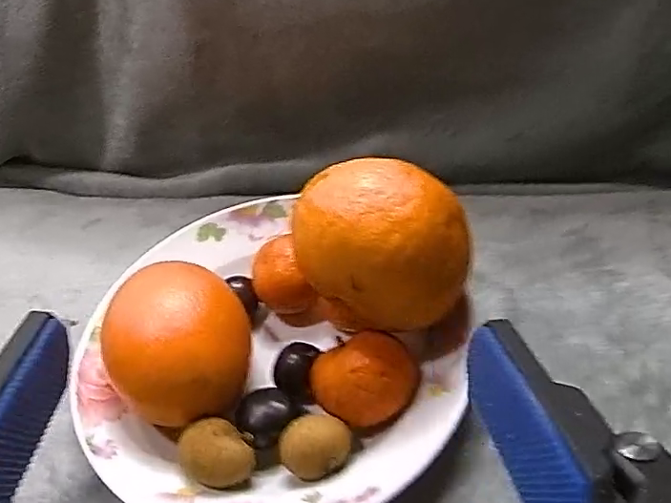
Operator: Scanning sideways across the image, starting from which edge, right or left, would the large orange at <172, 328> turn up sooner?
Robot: left
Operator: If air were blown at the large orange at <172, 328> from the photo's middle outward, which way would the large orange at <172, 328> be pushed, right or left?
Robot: left
